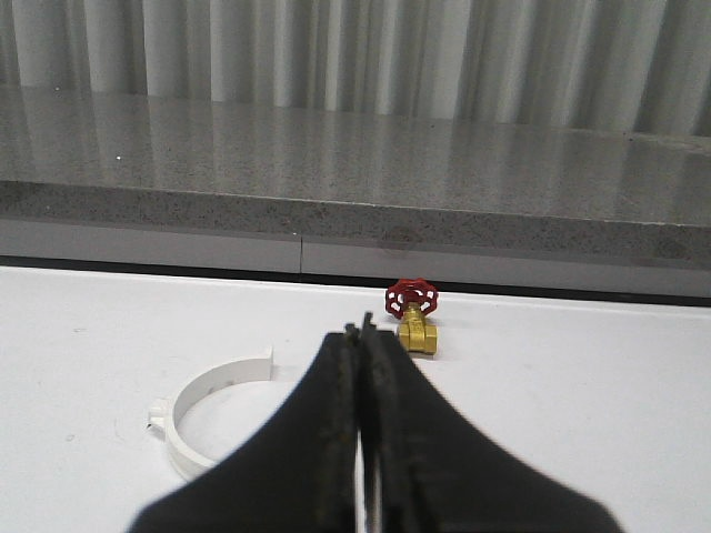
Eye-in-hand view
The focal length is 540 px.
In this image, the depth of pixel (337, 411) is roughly 0.09 metres.
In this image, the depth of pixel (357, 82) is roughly 1.07 metres.
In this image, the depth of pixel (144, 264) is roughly 0.60 metres.
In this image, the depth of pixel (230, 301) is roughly 0.55 metres.
